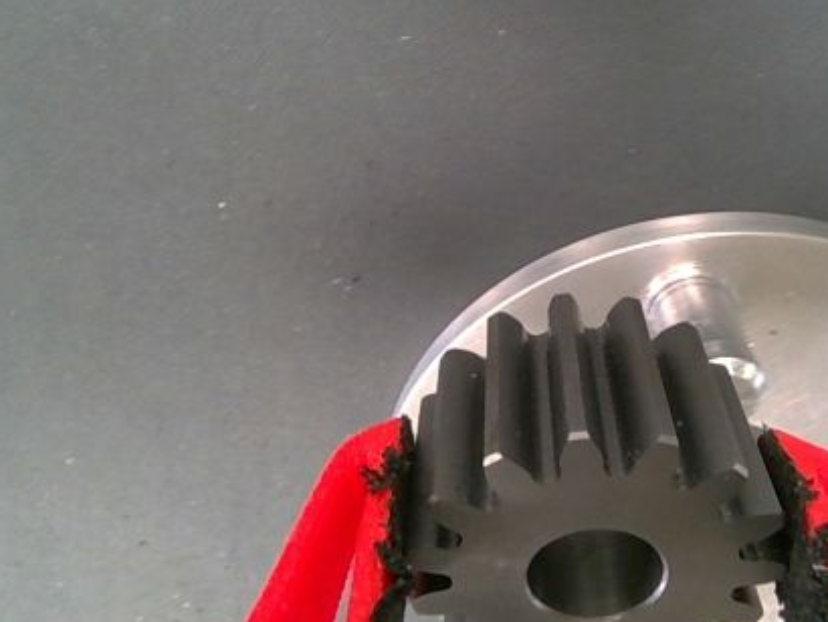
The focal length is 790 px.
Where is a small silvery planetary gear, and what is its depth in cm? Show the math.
Position in the image: (594, 513)
Endpoints: (412, 488), (772, 488)
Span in the image = 772 - 412 = 360 px
Real span ≈ 3.8 cm
Distance = focal length · real span / span in the image = 790 · 3.8 / 360 = 8.3 cm
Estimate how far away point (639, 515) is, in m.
0.08
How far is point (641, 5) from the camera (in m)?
0.12
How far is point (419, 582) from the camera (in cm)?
8.8
